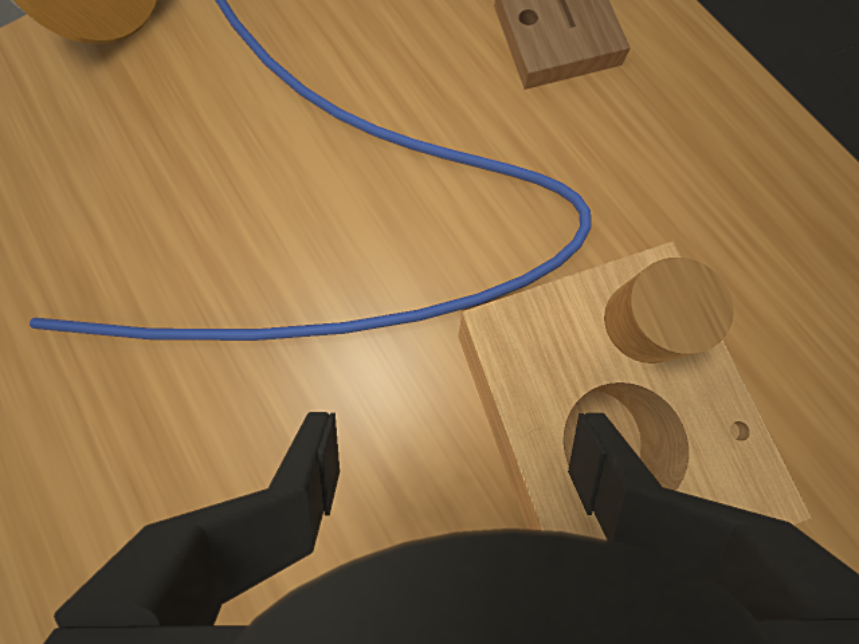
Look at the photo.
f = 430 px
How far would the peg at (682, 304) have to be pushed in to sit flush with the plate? Roughly 0.025 m
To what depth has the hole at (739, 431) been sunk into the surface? Roughly 0.006 m
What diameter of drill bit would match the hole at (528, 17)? Roughly 0.011 m
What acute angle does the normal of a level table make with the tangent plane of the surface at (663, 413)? Roughly 0 deg
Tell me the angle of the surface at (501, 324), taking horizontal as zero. Roughly 0 deg
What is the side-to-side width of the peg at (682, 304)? Roughly 0.033 m
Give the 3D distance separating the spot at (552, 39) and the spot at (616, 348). Roughly 0.188 m
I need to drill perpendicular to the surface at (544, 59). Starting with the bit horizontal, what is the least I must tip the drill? Roughly 90 deg
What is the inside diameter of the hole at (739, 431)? Roughly 0.007 m
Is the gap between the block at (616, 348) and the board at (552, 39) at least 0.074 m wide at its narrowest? Yes
